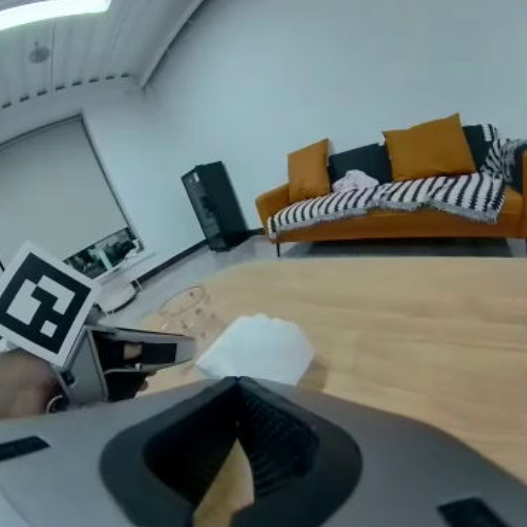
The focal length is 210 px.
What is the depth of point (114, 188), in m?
2.52
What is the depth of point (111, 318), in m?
2.07
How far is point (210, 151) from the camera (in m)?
2.41
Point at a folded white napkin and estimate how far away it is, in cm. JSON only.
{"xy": [259, 348], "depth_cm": 23.2}
